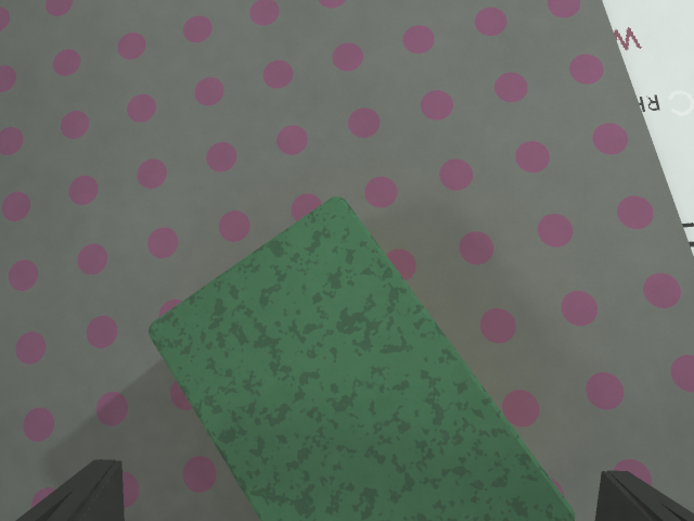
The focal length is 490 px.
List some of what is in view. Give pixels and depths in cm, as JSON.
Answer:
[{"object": "sponge", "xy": [345, 390], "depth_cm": 11.3}]

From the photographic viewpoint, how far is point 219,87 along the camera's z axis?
0.17m

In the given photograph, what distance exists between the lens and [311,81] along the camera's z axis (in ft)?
0.55

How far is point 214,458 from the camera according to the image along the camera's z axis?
0.15m

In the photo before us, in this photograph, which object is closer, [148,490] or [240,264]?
[240,264]

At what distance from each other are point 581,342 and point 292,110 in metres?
0.12

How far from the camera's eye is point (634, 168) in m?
0.16

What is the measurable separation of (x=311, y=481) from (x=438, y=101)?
12.2 centimetres

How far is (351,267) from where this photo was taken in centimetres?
11.8

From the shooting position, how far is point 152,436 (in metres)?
0.15

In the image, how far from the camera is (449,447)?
0.362 ft

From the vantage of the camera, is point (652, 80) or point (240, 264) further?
point (652, 80)

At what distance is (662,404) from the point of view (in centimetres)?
14.7

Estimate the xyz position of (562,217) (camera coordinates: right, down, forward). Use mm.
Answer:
(67, -13, 156)

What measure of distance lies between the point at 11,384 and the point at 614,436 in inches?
7.37

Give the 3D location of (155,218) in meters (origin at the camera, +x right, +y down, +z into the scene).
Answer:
(-0.065, -0.014, 0.161)
